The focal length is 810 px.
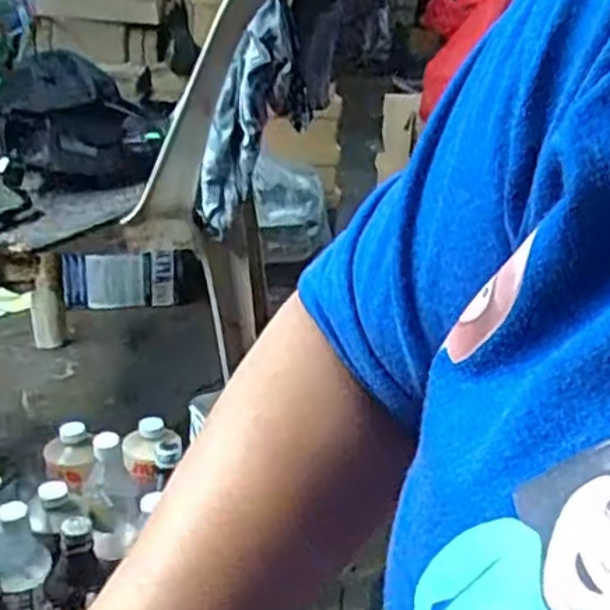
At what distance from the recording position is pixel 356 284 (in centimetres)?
31.2

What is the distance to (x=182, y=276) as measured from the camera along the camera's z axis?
166.8 centimetres

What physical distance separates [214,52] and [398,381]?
713 millimetres

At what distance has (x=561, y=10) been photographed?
0.207m

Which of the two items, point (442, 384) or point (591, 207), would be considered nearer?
point (591, 207)

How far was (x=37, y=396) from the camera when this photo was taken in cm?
132.1

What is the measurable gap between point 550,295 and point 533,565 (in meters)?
0.062

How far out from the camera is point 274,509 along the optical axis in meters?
0.299

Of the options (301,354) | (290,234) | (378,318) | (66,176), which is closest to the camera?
(378,318)

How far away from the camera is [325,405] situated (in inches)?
12.47

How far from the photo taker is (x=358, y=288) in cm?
30.9

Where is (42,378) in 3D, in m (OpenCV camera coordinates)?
(-0.451, 0.127, 1.409)

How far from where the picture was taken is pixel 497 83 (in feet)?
0.759

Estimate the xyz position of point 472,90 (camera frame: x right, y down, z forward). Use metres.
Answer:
(0.053, -0.068, 0.254)

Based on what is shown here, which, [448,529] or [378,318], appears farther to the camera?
[378,318]

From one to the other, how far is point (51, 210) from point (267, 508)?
0.775 metres

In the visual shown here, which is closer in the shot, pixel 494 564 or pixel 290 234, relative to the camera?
pixel 494 564

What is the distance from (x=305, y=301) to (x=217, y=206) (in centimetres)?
74.0

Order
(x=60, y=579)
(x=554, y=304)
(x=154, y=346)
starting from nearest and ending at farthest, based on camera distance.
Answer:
(x=554, y=304)
(x=60, y=579)
(x=154, y=346)

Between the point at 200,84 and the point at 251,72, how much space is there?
0.073 m

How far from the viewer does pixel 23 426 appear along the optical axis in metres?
1.306

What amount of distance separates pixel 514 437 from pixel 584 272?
1.64 inches

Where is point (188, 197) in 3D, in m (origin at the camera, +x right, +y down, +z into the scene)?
(-0.145, -0.133, 1.015)
